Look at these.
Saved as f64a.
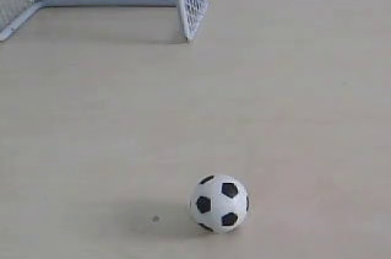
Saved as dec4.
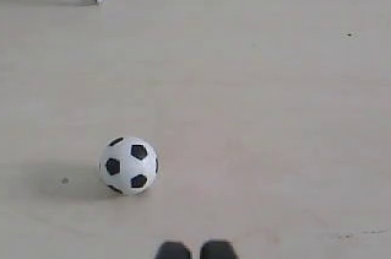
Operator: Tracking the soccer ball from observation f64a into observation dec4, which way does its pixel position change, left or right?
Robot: left
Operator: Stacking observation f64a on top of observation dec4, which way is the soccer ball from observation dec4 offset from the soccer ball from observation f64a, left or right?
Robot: left
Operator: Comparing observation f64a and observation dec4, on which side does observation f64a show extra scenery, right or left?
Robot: left
